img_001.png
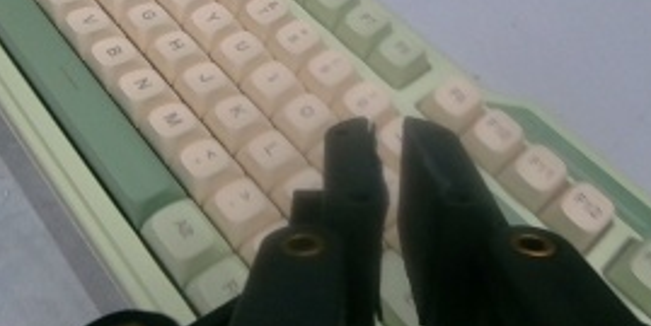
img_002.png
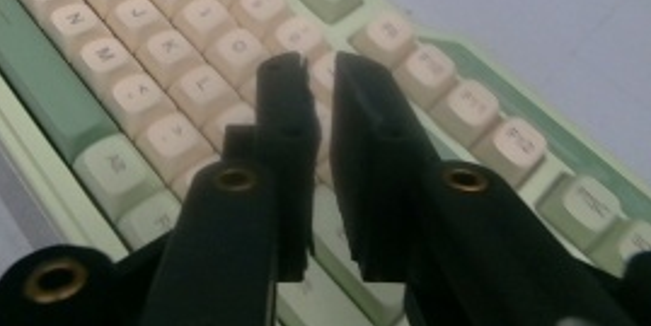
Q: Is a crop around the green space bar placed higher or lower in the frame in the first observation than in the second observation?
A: Lower.
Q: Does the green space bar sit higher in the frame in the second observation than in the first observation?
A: Yes.
